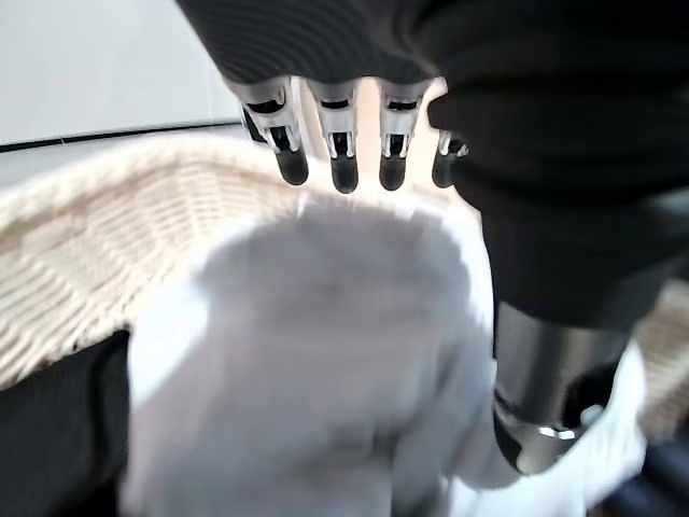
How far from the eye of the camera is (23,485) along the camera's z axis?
0.496ft

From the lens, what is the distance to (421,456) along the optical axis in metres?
0.117

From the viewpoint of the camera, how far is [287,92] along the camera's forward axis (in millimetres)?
111

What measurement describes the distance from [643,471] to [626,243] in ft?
0.595

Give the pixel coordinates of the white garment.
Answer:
[313, 367]

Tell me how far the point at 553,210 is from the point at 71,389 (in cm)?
23.2

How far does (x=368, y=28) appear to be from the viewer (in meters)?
0.063

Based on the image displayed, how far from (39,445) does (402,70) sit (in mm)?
225

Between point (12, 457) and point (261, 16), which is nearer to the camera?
point (261, 16)

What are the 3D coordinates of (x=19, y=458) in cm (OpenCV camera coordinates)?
(-15.7, 8.5, 15.7)

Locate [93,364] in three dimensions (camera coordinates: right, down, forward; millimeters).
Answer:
(-141, 47, 184)

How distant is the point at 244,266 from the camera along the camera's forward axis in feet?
0.605

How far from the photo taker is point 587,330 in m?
0.062

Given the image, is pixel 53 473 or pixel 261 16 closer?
pixel 261 16

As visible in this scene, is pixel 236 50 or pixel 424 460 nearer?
pixel 236 50

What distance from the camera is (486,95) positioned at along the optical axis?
5.1 cm

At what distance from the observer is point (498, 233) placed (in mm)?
62
